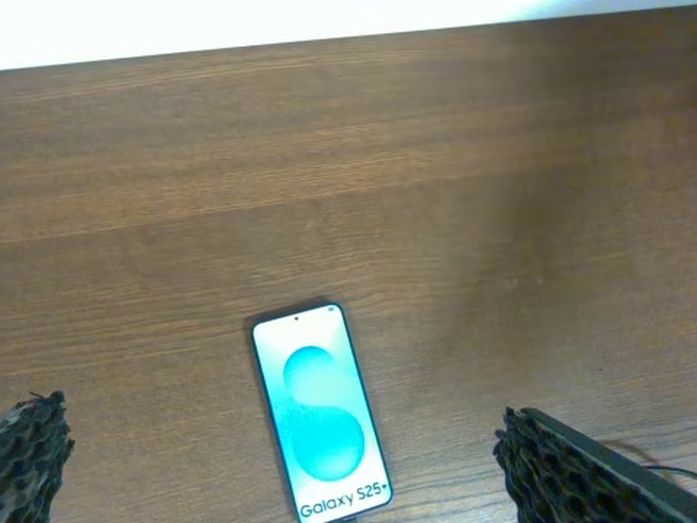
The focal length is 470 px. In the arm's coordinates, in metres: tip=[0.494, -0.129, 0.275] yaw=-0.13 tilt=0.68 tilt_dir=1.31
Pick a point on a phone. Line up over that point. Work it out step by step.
Phone: at (318, 414)
Spot straight below the gripper: (251, 381)
Error right in the image ≈ 0.053 m
Error up in the image ≈ -0.024 m
Image right, in the arm's axes = (cos(yaw), sin(yaw)) = (cos(-0.13), sin(-0.13)) = (0.992, -0.130)
Image up, in the arm's axes = (-sin(yaw), cos(yaw)) = (0.130, 0.992)
Move = error right * image right + error up * image up = 0.053 * (0.992, -0.130) + (-0.024) * (0.130, 0.992) = (0.049, -0.031) m
Target = tip + move = (0.494, -0.129) + (0.049, -0.031) = (0.543, -0.160) m
Length of the move = sqrt(0.049^2 + (-0.031)^2) = 0.058 m
Lined up already (within 0.02 m)? 0.058 >= 0.02, so no
